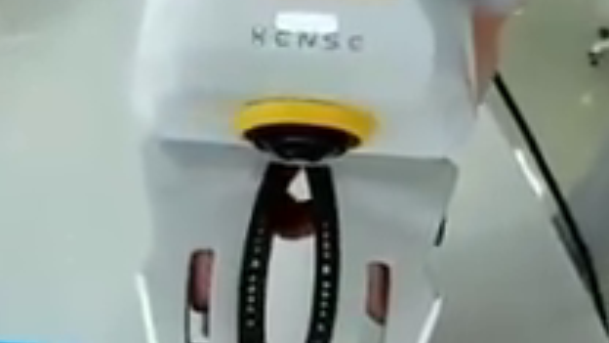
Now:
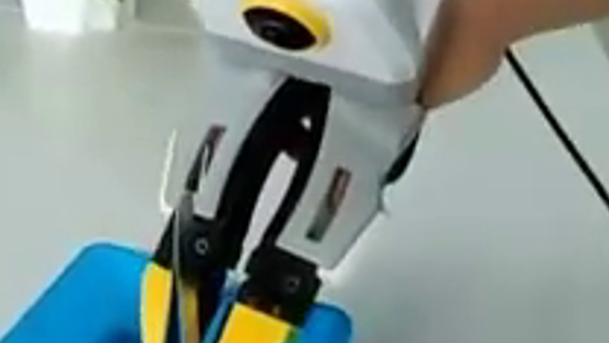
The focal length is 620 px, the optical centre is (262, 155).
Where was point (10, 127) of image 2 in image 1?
out of view
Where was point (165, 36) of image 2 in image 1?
out of view
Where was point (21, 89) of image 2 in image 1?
out of view
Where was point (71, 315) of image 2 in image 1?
out of view
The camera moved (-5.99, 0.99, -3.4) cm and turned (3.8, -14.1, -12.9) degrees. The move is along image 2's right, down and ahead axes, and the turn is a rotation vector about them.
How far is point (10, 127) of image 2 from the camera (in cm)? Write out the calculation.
In image 1: out of view, so can't triangulate
Estimated depth ~ 47.1 cm
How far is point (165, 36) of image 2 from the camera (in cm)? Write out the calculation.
In image 1: out of view, so can't triangulate
Estimated depth ~ 66.0 cm
